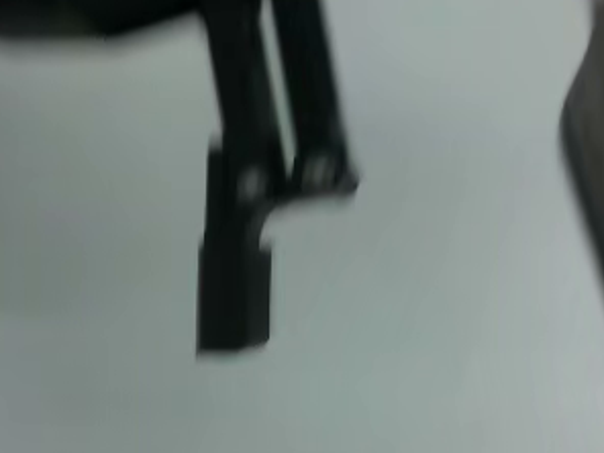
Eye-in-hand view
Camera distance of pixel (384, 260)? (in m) Around 0.330 metres.
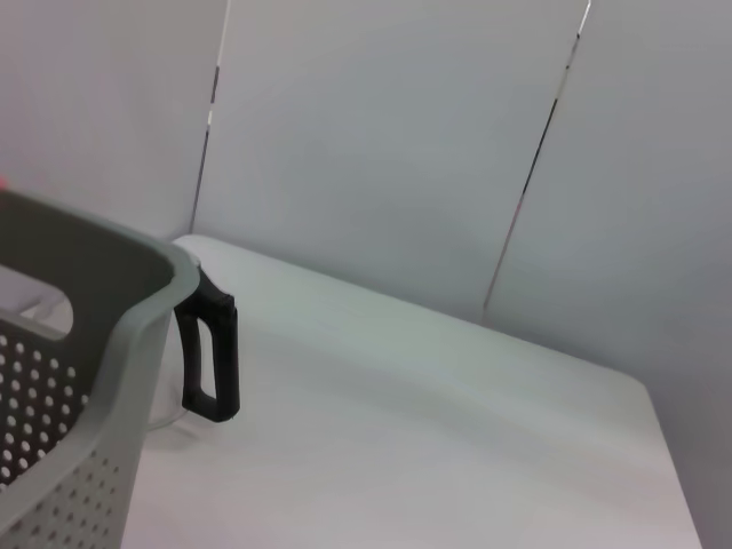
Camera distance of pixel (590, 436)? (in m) Around 0.662 metres.
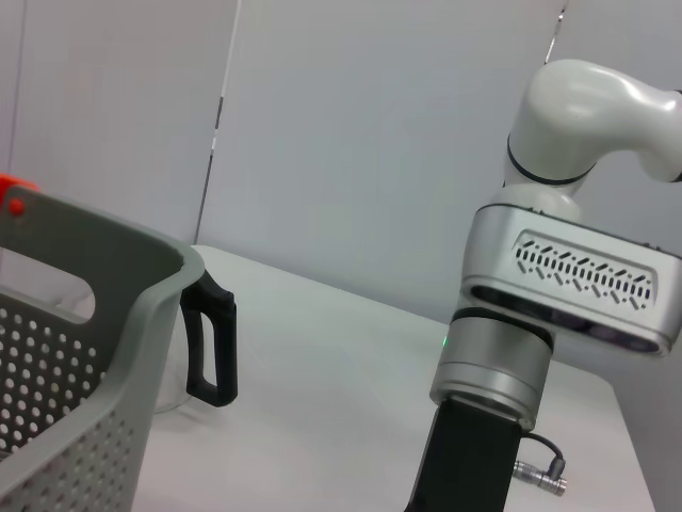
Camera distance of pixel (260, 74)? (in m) Around 0.867 metres.
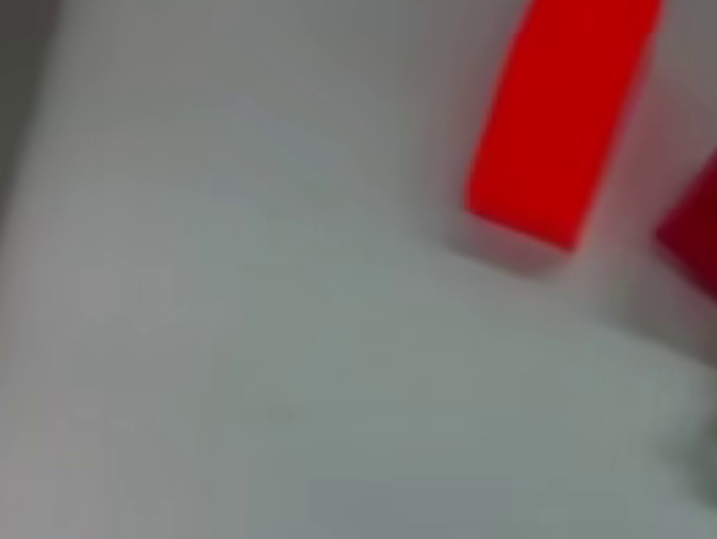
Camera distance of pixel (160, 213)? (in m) Around 0.227 metres.
